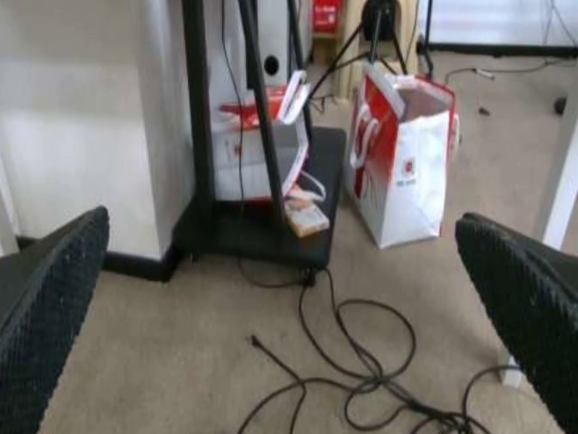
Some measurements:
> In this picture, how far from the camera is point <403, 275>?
roughly 116.3 cm
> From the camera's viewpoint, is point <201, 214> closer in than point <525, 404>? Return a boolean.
false
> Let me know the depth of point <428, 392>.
roughly 88.8 cm
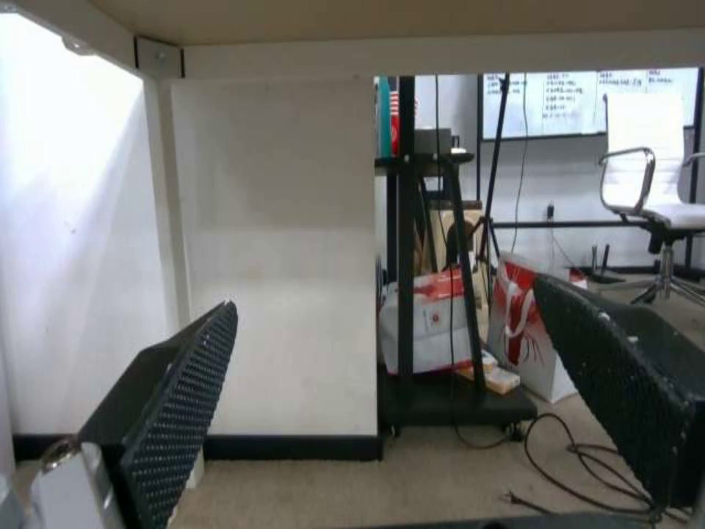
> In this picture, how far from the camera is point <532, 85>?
roughly 247.5 cm
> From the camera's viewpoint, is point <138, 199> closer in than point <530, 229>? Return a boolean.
true
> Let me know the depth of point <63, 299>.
roughly 87.0 cm
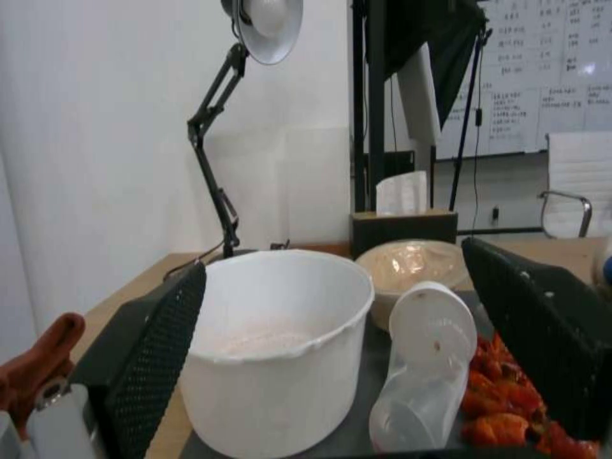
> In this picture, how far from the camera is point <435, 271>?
roughly 50.4 cm
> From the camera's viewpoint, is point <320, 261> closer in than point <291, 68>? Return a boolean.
true
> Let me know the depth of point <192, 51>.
roughly 75.0 cm
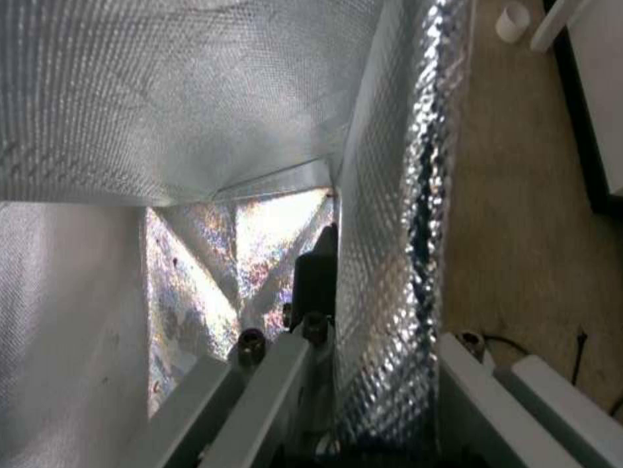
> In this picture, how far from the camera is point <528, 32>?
roughly 106.2 cm
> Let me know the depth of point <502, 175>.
roughly 88.7 cm
